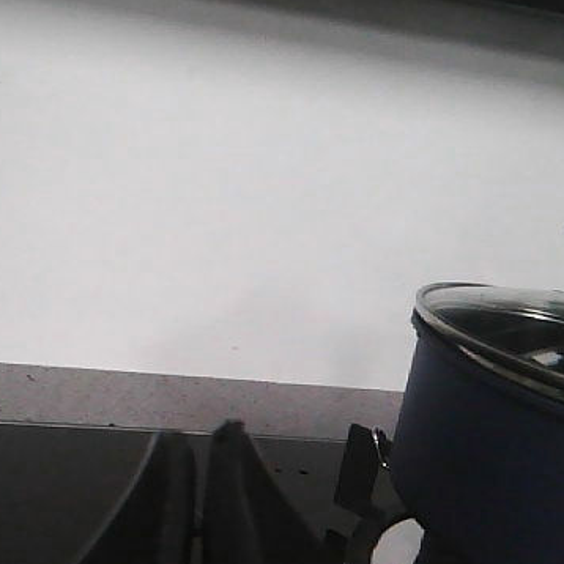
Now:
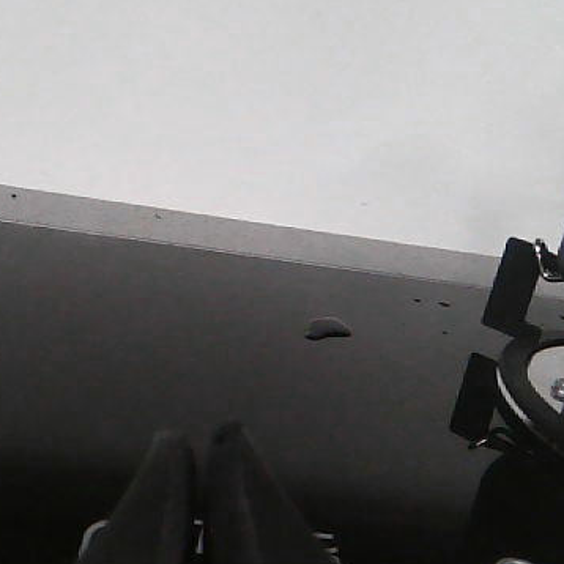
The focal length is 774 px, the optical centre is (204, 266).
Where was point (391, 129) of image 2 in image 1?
[254, 279]
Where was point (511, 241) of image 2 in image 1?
[353, 429]
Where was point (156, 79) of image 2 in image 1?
[21, 246]
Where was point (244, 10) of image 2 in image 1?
[105, 179]
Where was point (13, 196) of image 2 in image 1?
out of view
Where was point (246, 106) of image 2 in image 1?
[113, 266]
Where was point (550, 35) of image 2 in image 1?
[393, 187]
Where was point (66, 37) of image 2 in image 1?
out of view
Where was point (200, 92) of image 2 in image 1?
[67, 255]
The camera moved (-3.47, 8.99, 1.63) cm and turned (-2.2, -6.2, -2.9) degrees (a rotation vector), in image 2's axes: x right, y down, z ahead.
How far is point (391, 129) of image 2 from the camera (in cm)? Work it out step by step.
Match in image 1: (254, 279)
Lens distortion: small
Corrected for the turn = (254, 279) rotated by (2.2, 6.2, 2.9) degrees = (339, 254)
Parallax in y = 254 - 129 = 125 px
Pixels from centre = 254 - 266 = -12 px
Depth = (focal length * move down - pixels from centre * move ahead) / parallax = (774 * 8.99 - (-12) * 1.63) / 125 = (6958.26 - (-19.56)) / 125 = 6977.82 / 125 = 55.8 cm
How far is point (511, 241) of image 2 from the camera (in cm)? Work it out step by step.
Match in image 1: (353, 429)
Lens distortion: small
Corrected for the turn = (353, 429) rotated by (2.2, 6.2, 2.9) degrees = (433, 412)
Parallax in y = 412 - 241 = 171 px
Pixels from centre = 412 - 266 = 146 px
Depth = (focal length * move down - pixels from centre * move ahead) / parallax = (774 * 8.99 - 146 * 1.63) / 171 = (6958.26 - 237.98) / 171 = 6720.28 / 171 = 39.3 cm
